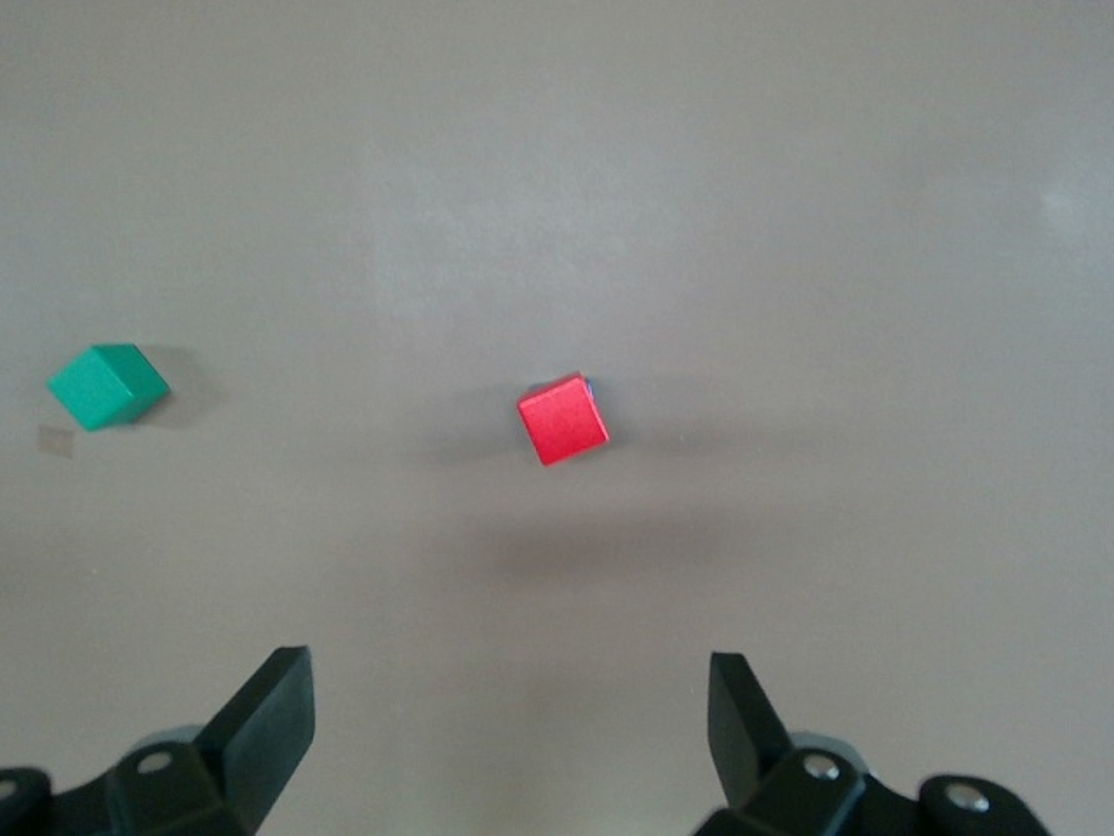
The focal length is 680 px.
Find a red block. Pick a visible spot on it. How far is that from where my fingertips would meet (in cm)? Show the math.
Where the fingertips would meet: pixel (517, 666), depth ≈ 16.4 cm
Red block: pixel (563, 422), depth ≈ 47.8 cm
Ahead = object depth − fingertip depth = 47.8 − 16.4 = 31.4 cm
Right of the fingertips ≈ 1.2 cm
Down from the fingertips ≈ -5.9 cm
Total distance = √(ahead² + right² + down²) = √(31.4² + 1.2² + (-5.9)²) = 32.0 cm
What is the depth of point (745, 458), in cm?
56.9
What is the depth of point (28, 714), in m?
0.604
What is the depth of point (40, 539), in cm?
57.9
